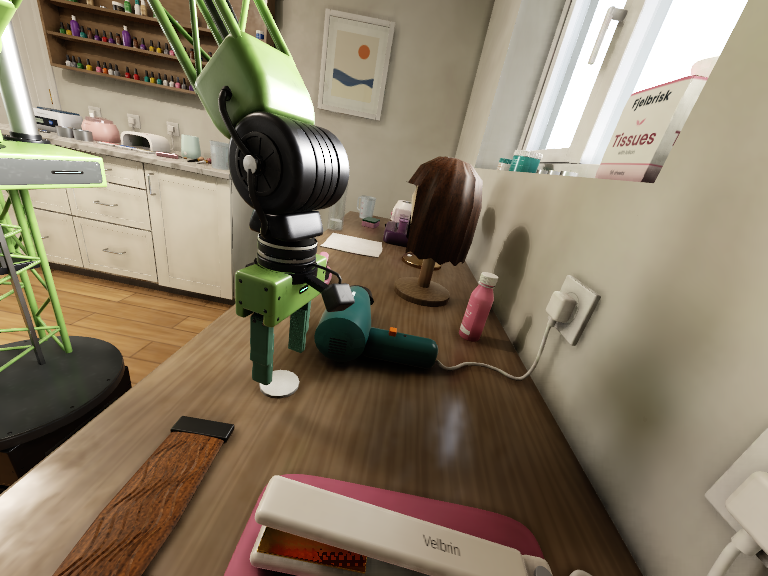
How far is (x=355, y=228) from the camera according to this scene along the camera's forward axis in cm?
133.9

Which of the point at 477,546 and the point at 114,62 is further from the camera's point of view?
the point at 114,62

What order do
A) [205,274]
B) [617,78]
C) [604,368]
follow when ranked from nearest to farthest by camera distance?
[604,368] < [617,78] < [205,274]

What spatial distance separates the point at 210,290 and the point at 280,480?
198.3 cm

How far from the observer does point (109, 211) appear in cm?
177.4

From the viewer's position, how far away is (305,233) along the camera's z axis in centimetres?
31.4

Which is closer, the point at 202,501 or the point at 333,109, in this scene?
the point at 202,501

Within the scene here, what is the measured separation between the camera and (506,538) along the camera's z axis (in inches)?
11.22

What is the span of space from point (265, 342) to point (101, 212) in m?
2.176

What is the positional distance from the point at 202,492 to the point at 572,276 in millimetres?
551

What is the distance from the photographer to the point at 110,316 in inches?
66.74

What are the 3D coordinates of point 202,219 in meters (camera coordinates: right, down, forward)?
(-1.056, -0.399, 1.748)

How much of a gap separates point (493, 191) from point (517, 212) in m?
0.276

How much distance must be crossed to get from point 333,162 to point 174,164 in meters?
1.777

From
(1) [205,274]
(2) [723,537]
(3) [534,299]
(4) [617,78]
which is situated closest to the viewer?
(2) [723,537]

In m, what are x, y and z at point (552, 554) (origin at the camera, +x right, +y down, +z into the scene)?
(0.159, 0.252, 0.283)

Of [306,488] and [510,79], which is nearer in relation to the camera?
[306,488]

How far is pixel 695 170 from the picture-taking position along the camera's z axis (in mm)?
314

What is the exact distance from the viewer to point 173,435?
0.315m

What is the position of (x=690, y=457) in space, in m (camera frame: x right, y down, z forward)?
(0.271, 0.150, 0.265)

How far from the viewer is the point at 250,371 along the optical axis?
0.428 m

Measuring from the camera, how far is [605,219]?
43.6 centimetres

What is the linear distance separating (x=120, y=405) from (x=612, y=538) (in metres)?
0.549
